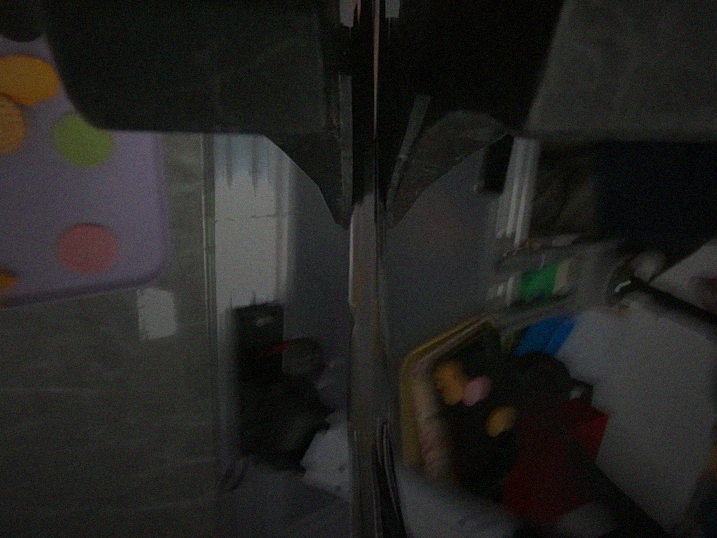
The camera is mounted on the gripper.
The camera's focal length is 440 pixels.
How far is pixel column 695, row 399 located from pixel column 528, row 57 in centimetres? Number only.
222.1
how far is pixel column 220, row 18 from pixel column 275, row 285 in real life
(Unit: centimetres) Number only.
51.1
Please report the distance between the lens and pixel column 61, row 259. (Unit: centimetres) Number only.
38.8
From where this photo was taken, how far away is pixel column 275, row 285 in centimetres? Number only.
53.2
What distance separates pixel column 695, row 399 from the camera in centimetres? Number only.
171.9
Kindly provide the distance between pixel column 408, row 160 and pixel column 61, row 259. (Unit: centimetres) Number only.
40.2
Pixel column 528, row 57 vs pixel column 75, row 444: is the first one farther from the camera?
no
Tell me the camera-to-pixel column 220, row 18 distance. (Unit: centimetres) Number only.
2.9
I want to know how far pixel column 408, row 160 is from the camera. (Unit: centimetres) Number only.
8.9
